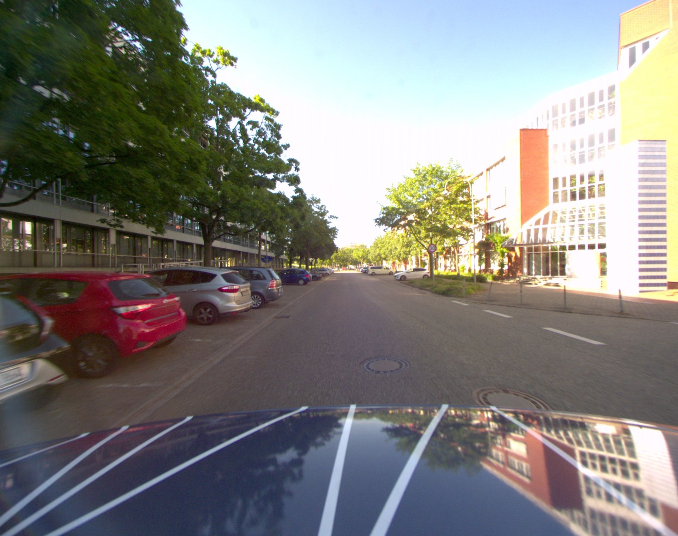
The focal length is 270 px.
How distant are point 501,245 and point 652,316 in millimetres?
20383

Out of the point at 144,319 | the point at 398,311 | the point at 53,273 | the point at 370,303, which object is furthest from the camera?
the point at 53,273

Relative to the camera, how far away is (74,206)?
1992 cm

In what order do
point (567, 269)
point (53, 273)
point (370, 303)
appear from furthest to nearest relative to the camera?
point (567, 269) > point (53, 273) > point (370, 303)

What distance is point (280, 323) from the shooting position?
8.65 m

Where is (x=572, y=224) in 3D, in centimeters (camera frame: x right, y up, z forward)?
(2095, 387, 2318)

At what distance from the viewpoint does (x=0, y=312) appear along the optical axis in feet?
9.71

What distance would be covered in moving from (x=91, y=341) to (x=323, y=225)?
35079 mm

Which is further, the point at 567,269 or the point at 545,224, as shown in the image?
the point at 545,224

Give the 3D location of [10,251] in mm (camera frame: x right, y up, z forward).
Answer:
(-16977, 869, 15174)

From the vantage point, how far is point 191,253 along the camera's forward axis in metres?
36.5

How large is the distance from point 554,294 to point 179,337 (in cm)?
1800

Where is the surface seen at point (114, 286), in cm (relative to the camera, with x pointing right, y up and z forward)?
(-351, -30, 451)

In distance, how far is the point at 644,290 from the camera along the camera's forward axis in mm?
14089

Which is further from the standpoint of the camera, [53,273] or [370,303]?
[53,273]

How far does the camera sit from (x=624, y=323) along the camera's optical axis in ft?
25.8

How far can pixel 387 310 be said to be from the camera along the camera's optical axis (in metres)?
10.4

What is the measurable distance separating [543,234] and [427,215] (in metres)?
11.6

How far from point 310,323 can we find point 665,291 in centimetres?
1985

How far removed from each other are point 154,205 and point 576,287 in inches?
968

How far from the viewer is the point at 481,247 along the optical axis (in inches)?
1261

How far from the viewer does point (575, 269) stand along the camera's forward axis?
72.4ft

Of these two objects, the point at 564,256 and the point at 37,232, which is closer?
the point at 37,232
